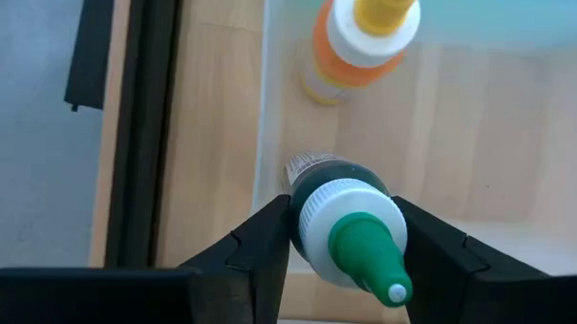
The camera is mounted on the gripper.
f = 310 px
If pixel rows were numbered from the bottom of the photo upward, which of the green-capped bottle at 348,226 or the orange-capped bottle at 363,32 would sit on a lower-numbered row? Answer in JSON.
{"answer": "the green-capped bottle"}
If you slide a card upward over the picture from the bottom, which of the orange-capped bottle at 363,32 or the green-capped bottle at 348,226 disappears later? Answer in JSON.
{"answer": "the orange-capped bottle"}
